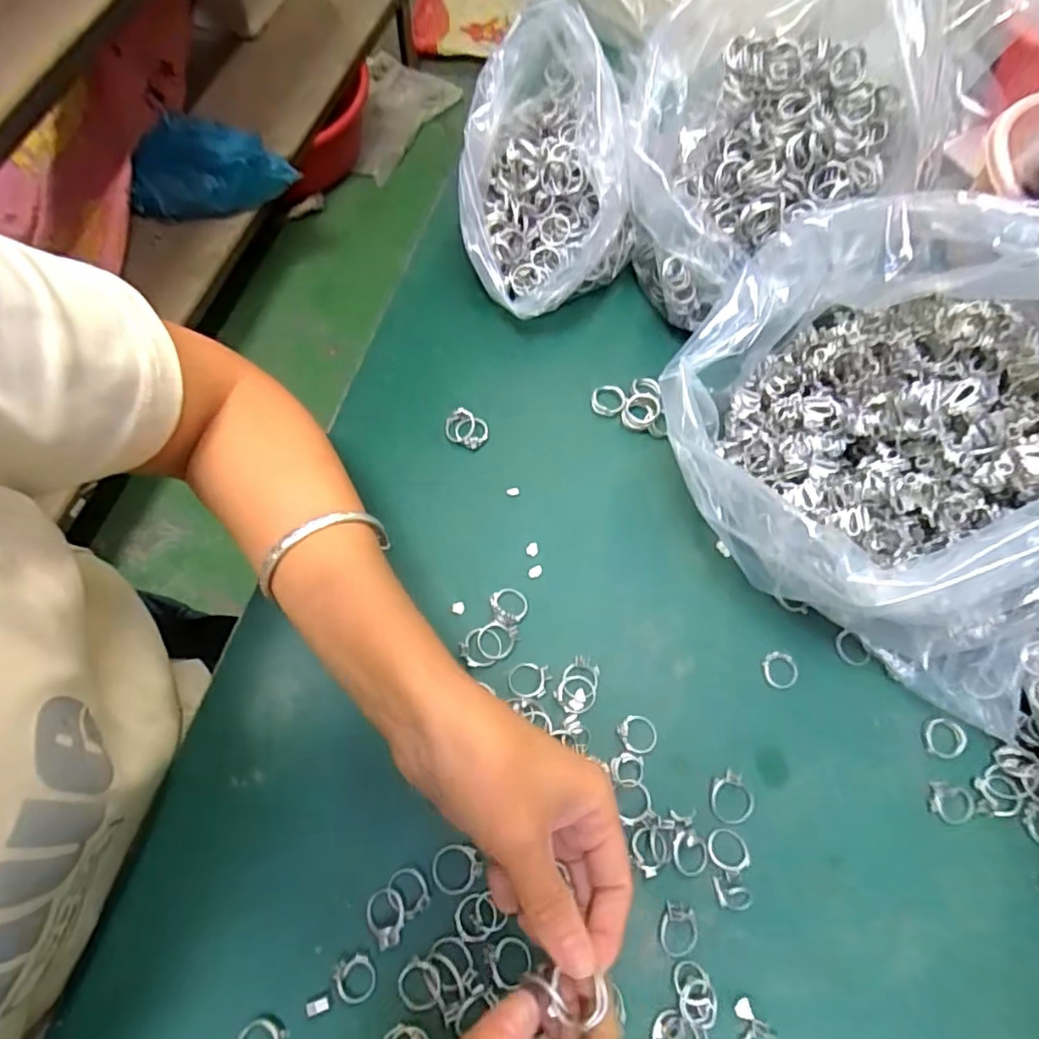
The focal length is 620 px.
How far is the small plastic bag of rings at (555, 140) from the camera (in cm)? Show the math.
Endpoints: (529, 7), (551, 313)
Actual span ≈ 20.2 cm
Apparent span = √((551 - 529)² + (313 - 7)²) = 307 px
Depth = focal length × actual span / apparent span = 620 × 20.2 / 307 = 40.8 cm
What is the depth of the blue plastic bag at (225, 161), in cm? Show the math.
Endpoints: (131, 172), (297, 172)
Actual span ≈ 29.5 cm
Apparent span = 297 - 131 = 166 px
Depth = focal length × actual span / apparent span = 620 × 29.5 / 166 = 110.2 cm
